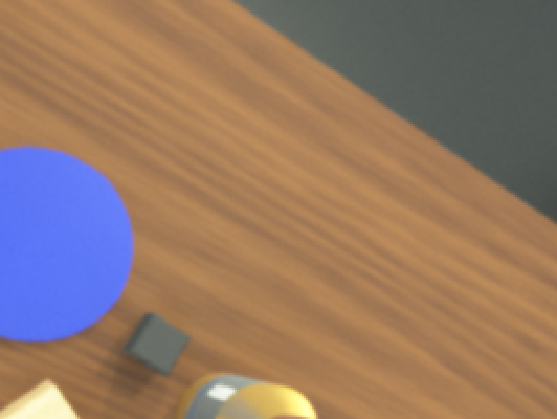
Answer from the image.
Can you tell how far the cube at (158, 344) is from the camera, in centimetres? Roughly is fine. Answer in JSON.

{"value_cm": 35}

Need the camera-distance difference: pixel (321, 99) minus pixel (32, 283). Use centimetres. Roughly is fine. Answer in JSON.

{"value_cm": 9}

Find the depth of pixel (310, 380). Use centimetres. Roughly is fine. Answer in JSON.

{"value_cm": 41}

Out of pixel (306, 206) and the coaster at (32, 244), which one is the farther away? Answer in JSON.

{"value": "pixel (306, 206)"}

